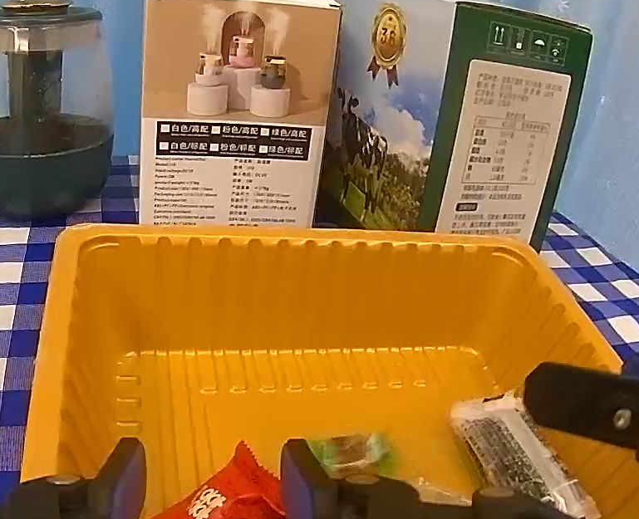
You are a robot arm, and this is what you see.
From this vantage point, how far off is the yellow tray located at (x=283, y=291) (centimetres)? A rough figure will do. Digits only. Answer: 33
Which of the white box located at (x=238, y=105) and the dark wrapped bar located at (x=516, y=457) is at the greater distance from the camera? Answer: white box
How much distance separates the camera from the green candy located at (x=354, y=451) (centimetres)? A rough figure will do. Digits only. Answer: 27
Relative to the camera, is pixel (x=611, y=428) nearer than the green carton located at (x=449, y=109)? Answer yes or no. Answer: yes
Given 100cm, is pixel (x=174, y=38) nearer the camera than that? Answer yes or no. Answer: yes
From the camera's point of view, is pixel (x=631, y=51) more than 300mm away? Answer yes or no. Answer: yes
